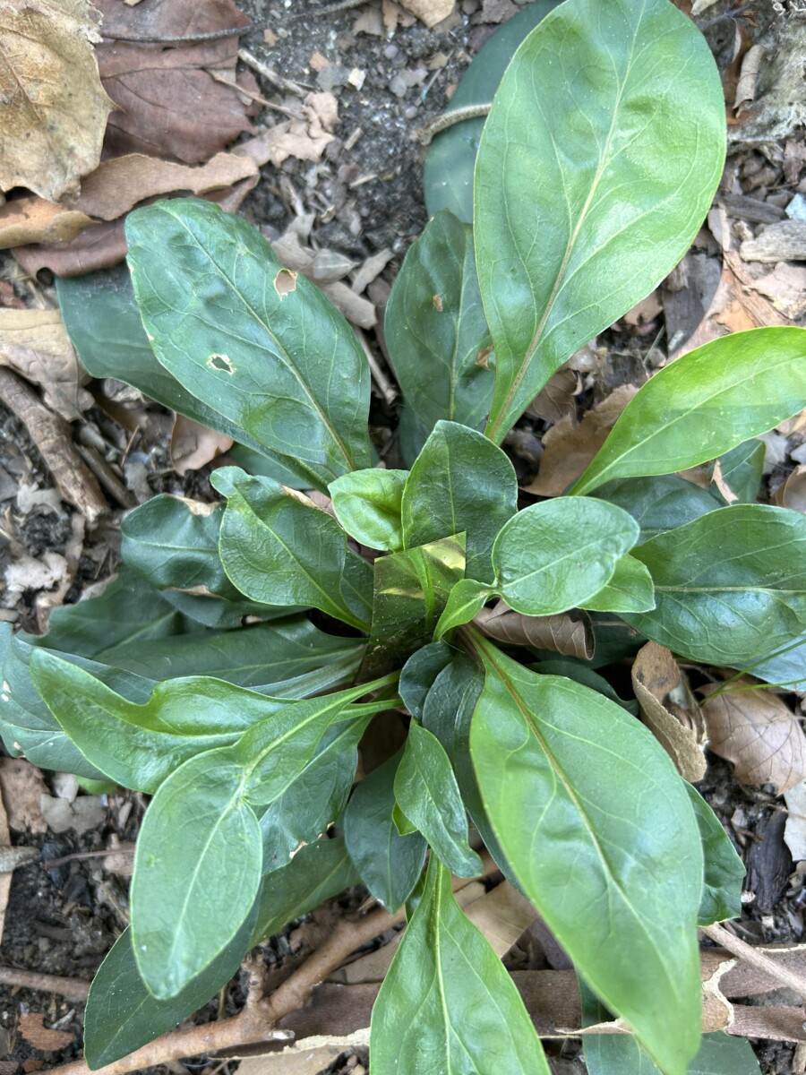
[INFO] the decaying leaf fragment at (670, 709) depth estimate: 35 cm
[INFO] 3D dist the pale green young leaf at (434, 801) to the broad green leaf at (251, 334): 13 cm
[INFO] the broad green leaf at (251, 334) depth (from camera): 32 cm
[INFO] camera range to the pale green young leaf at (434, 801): 27 cm
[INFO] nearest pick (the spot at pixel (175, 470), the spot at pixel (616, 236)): the spot at pixel (616, 236)
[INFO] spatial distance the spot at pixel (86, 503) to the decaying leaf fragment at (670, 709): 19 cm
